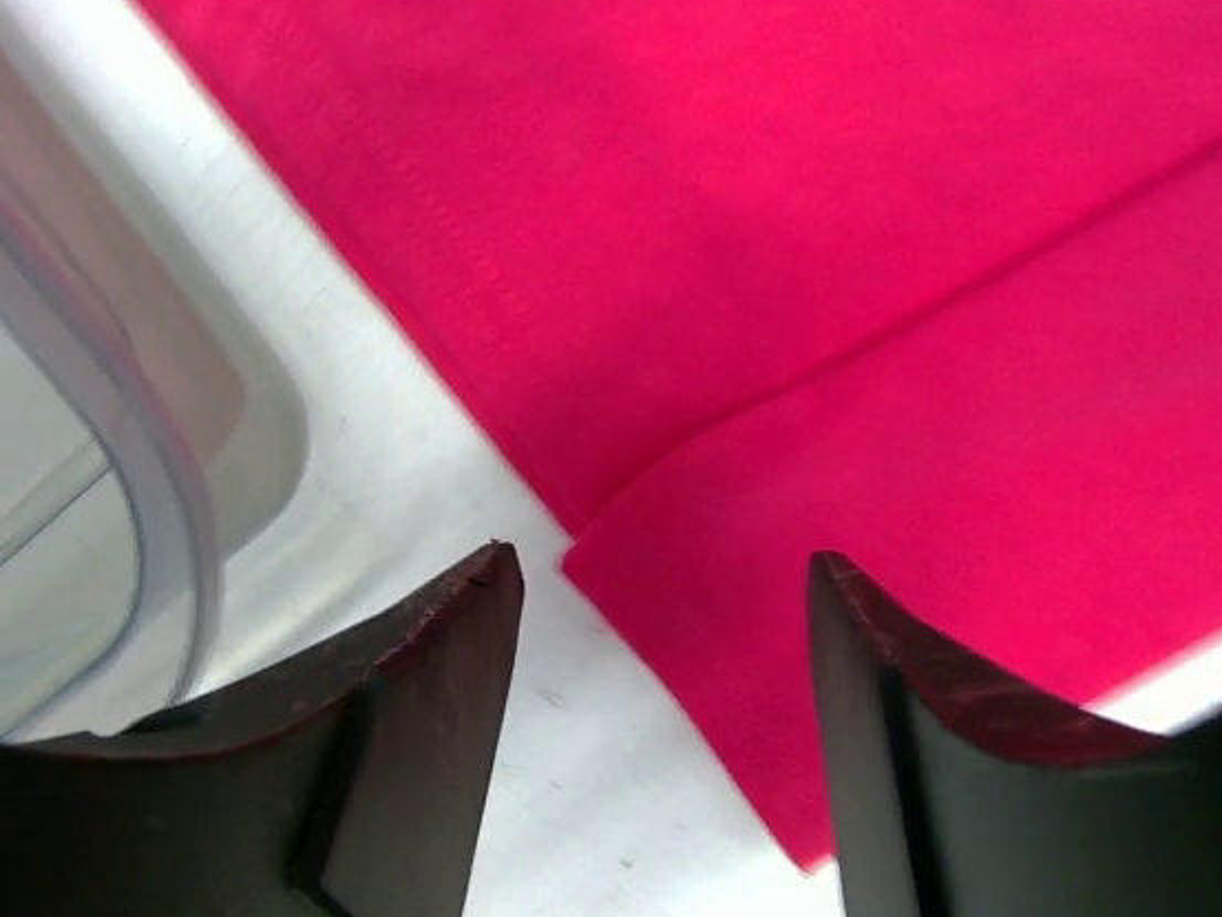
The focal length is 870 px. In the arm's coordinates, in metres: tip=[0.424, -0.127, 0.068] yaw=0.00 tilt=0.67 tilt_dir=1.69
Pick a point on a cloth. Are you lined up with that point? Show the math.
Cloth: pixel (975, 264)
Where the gripper would land if it went straight down: (689, 497)
Offset right in the picture ≈ 0.060 m
Offset up in the picture ≈ 0.052 m
Picture right, in the arm's axes = (cos(yaw), sin(yaw)) = (cos(0.00), sin(0.00)) = (1.000, 0.000)
Picture up, in the arm's axes = (-sin(yaw), cos(yaw)) = (0.000, 1.000)
Move = offset right × picture right + offset up × picture up = 0.060 × (1.000, 0.000) + 0.052 × (0.000, 1.000) = (0.060, 0.052) m
New position = tip + move = (0.424, -0.127) + (0.060, 0.052) = (0.484, -0.075) m
Distance to move = √(0.060² + 0.052²) = 0.079 m
Lined up (within 0.02 m)? 0.079 ≥ 0.02, so no
